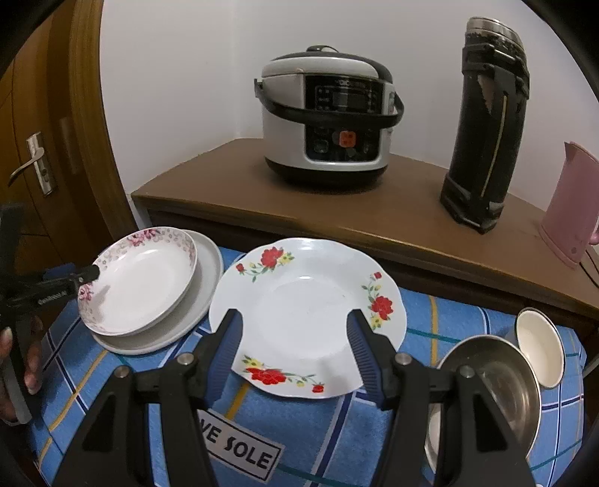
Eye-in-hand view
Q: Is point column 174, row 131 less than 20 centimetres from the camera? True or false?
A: false
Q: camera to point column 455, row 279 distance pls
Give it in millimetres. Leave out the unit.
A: 227
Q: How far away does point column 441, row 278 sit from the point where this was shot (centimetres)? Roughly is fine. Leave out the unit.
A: 23
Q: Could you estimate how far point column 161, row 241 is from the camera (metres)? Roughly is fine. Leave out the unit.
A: 0.28
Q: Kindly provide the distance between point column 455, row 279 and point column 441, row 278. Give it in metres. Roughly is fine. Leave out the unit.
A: 0.02
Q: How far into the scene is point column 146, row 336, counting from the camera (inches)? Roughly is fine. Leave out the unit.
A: 7
